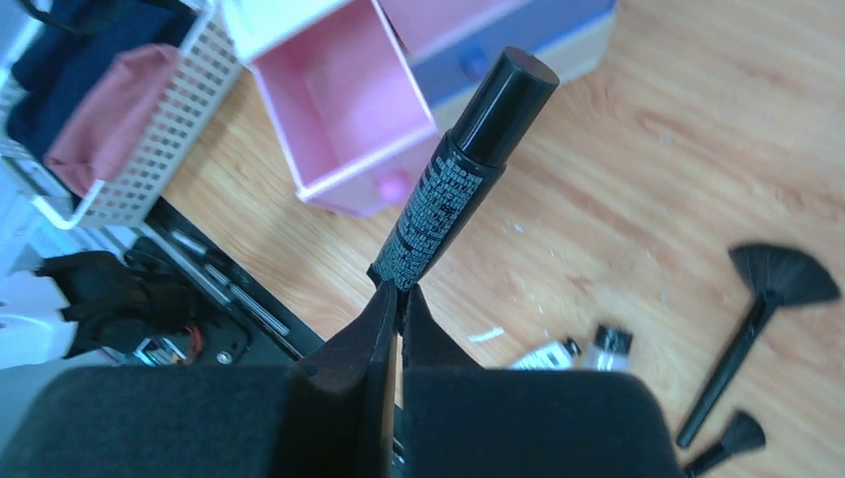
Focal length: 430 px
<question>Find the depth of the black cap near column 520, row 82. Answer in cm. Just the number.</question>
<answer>9.4</answer>
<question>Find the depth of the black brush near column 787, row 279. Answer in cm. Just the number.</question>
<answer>34.4</answer>
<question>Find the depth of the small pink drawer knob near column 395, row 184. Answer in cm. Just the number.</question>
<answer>22.9</answer>
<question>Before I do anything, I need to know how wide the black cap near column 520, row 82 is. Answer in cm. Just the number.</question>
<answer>1.5</answer>
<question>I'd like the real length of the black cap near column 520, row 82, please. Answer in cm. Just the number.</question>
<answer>2.7</answer>
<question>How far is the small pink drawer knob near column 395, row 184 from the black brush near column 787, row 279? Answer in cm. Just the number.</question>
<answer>33.9</answer>
